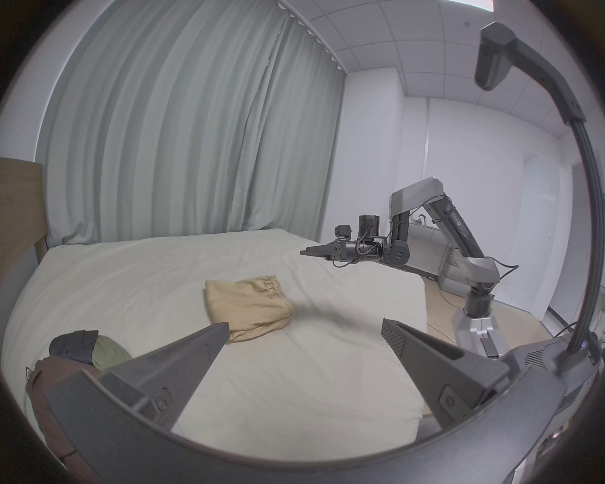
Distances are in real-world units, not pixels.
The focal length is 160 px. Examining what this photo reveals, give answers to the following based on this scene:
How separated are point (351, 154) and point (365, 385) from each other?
2.352 metres

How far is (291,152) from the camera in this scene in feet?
5.120

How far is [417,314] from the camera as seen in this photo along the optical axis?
0.566 meters

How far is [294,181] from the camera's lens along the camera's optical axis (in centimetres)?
171.0

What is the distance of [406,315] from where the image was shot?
0.558 m

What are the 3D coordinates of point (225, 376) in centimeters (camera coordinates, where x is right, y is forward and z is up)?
(-15.6, 25.5, -27.2)

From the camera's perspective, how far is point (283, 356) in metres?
0.340

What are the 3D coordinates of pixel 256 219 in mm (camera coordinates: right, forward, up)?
(-440, 1511, 217)

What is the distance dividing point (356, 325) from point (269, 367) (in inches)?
12.18

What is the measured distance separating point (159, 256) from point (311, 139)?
1.838 metres

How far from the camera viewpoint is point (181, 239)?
94.2 cm

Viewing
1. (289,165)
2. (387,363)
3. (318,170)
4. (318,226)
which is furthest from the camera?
(318,226)

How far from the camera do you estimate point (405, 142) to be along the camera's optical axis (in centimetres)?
212.8

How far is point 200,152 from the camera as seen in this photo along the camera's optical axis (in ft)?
3.071

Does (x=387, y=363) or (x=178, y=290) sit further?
(x=178, y=290)

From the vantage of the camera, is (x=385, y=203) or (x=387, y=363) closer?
(x=387, y=363)

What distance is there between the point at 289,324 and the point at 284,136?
5.346 ft

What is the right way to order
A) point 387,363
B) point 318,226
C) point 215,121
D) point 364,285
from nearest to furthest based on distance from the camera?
point 387,363
point 364,285
point 215,121
point 318,226

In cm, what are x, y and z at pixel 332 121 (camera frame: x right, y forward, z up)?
(41.0, 188.0, 163.6)

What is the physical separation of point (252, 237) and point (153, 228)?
0.742m

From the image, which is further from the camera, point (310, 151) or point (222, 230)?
point (310, 151)

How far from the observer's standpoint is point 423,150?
6.674ft

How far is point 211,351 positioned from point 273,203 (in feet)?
5.330
